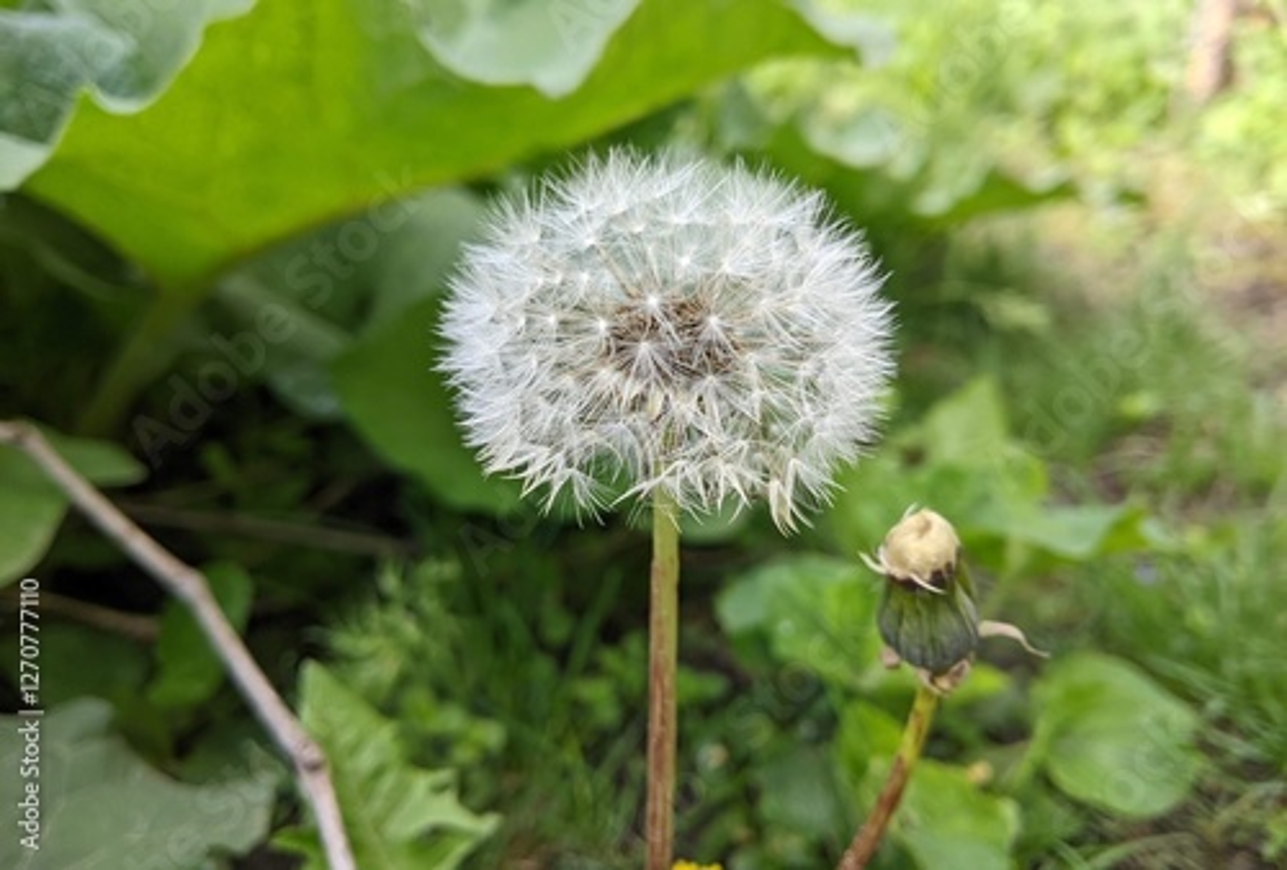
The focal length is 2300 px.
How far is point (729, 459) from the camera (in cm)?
24.9
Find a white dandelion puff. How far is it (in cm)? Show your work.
Position in the image: (670, 338)
Opposite edges: (444, 323), (886, 353)
Size in pixels = √((886 − 444)² + (353 − 323)²) = 443 px
Actual size ≈ 4.9 cm
Distance = focal length × actual size ÷ size in pixels = 2300 × 4.9 ÷ 443 = 25.4 cm
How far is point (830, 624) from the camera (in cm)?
33.6
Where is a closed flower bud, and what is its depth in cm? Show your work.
Position in the image: (930, 601)
Opposite edges: (904, 516), (956, 683)
Size in pixels = √((956 − 904)² + (683 − 516)²) = 175 px
Actual size ≈ 2.0 cm
Distance = focal length × actual size ÷ size in pixels = 2300 × 2.0 ÷ 175 = 26.3 cm
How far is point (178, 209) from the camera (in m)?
0.335
